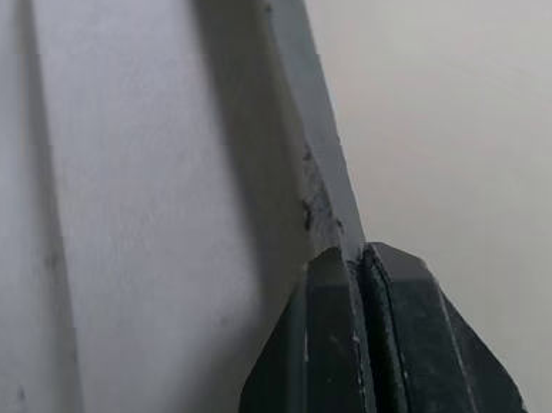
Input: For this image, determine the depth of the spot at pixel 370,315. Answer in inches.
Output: 2.9
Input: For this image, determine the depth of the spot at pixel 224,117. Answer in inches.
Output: 4.5
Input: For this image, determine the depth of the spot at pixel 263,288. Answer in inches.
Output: 4.0
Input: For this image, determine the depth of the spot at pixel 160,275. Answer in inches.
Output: 4.0
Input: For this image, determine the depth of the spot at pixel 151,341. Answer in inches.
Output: 3.8
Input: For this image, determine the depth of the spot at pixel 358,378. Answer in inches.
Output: 2.5
